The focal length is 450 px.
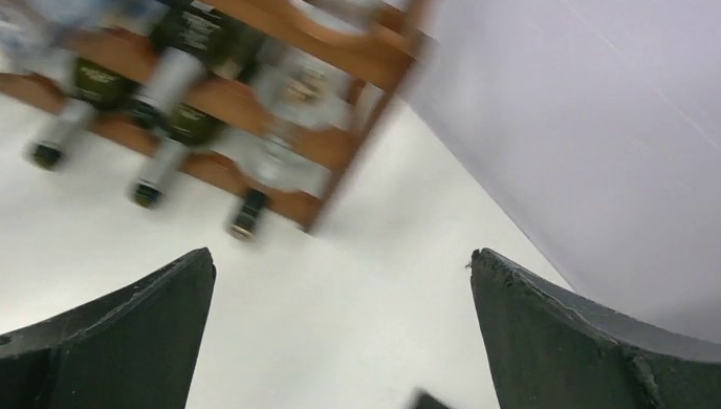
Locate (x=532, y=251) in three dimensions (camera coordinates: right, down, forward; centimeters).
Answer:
(23.3, 6.3, 62.1)

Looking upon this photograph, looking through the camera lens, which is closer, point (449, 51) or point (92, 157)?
point (92, 157)

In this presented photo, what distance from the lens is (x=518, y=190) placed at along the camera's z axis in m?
0.632

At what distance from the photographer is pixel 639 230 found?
0.541 meters

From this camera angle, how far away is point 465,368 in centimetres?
49.7

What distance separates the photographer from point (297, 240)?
0.496m

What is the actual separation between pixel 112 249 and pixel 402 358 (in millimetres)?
309

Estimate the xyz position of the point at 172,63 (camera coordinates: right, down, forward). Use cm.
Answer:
(-14.9, -11.2, 35.3)

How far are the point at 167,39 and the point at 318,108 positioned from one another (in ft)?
0.440

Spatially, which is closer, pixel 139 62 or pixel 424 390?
pixel 139 62

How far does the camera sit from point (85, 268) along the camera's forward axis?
402 mm

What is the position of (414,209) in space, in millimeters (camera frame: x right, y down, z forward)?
(68, 6, 580)

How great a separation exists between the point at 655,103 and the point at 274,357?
1.515 ft

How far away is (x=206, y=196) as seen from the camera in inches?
18.92

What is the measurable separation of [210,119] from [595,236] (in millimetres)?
486

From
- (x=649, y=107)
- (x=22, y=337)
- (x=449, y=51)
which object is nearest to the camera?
(x=22, y=337)

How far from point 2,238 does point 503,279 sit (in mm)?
446

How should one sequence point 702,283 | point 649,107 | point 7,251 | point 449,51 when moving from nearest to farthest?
1. point 7,251
2. point 649,107
3. point 702,283
4. point 449,51

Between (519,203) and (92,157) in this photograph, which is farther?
(519,203)

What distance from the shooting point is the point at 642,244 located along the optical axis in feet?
1.792

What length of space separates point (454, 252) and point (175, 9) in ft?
1.321

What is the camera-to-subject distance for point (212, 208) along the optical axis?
47.7cm

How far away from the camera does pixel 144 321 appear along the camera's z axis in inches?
3.76
